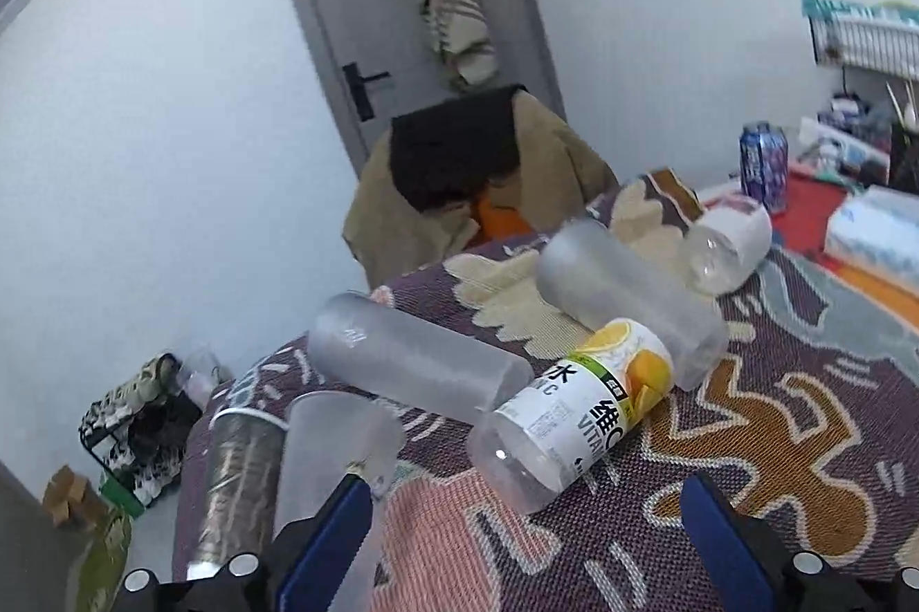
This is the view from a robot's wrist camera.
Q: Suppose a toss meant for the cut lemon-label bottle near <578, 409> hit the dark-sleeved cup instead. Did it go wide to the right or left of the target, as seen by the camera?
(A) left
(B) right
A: A
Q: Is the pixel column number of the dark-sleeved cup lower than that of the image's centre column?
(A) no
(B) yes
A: B
